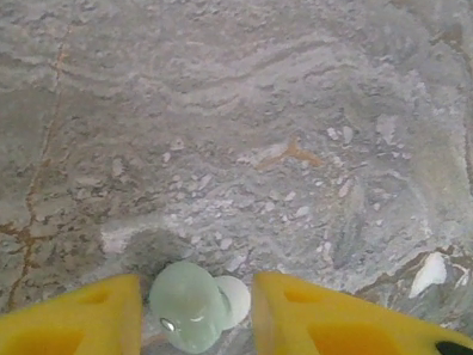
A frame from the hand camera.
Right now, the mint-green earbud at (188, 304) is 0.9 centimeters from the gripper tips.
